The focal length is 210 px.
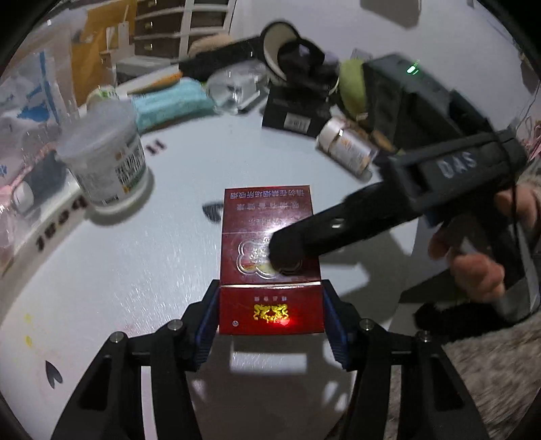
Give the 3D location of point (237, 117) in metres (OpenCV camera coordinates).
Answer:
(-0.050, -0.176, 0.282)

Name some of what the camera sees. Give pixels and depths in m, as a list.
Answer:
- white table (135, 263): 0.150 m
- teal packet (169, 101): 0.220 m
- dark red cigarette pack (268, 250): 0.111 m
- small white bottle (348, 149): 0.239 m
- white tub (108, 158): 0.121 m

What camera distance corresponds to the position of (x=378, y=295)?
17.9 centimetres

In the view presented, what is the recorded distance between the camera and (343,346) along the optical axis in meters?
0.07

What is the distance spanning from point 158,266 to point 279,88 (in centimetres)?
30.6

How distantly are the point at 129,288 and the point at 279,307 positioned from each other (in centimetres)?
12.6

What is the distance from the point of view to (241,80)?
0.27 m

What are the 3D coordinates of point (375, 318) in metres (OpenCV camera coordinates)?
(0.101, 0.082, 0.167)

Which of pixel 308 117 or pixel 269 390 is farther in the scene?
pixel 308 117

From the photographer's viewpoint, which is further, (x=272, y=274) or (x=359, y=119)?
(x=359, y=119)

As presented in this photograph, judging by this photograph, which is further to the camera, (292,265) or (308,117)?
(308,117)

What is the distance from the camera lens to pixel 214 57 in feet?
1.05

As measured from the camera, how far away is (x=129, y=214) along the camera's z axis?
0.17m

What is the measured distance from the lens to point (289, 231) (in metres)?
0.10

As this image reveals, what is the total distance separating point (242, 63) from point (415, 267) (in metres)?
0.44

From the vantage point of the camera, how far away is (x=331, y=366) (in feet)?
0.46

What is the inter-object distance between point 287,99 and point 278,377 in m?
0.33

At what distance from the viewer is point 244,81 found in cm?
27.1
